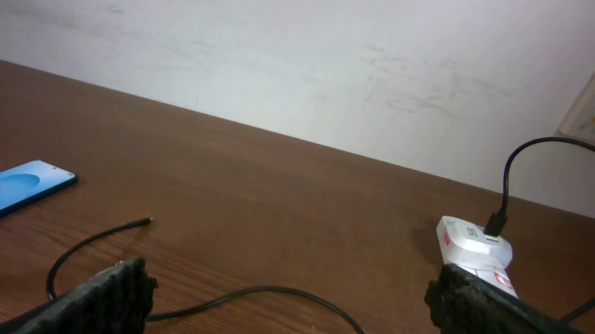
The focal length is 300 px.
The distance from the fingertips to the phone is 42.3 centimeters.
